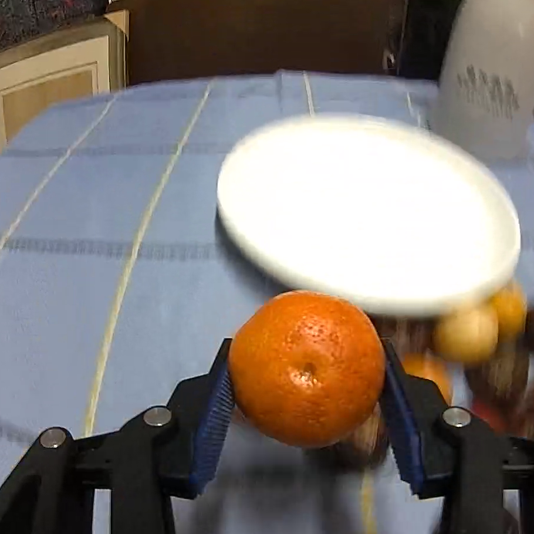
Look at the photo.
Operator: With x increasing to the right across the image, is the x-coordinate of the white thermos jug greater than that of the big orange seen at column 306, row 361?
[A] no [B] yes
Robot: B
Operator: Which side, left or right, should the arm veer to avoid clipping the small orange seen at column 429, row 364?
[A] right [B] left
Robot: B
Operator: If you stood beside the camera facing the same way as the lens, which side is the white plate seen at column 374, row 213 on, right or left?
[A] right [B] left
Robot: A
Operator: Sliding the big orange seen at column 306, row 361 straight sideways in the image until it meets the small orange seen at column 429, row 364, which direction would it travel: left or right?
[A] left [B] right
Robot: B
